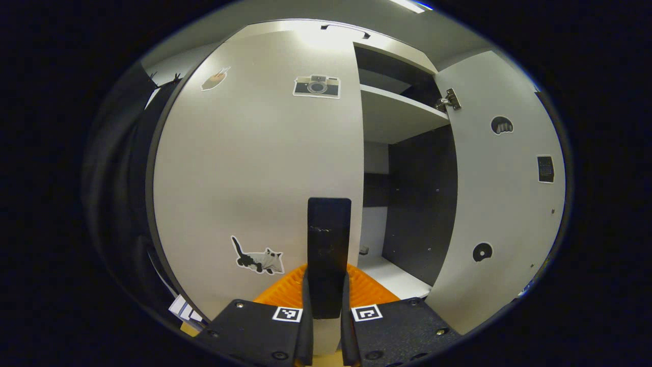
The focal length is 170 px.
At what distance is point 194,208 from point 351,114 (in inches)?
8.01

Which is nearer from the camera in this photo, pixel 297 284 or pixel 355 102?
pixel 297 284

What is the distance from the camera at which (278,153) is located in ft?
0.480

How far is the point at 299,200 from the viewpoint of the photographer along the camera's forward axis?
148 mm

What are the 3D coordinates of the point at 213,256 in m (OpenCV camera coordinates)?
(-0.123, 0.088, 0.134)

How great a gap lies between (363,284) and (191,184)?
0.193 m

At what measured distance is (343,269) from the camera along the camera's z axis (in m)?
0.125

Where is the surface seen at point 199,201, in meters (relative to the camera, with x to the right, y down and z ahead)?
(-0.128, 0.018, 0.130)

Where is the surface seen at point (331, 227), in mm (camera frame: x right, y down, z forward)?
(5, 37, 125)

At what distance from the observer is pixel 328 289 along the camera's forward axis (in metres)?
0.123

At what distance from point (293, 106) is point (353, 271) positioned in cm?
19.4

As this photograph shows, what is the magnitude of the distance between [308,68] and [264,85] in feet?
0.213

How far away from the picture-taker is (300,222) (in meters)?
0.149

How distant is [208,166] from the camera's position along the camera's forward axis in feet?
0.435

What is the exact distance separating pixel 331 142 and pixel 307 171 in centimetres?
4.0

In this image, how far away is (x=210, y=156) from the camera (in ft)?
0.436

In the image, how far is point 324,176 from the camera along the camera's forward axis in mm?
153

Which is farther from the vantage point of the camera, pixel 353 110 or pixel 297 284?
pixel 353 110

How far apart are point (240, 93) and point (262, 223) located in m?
0.166

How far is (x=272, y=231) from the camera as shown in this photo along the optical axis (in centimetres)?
14.5
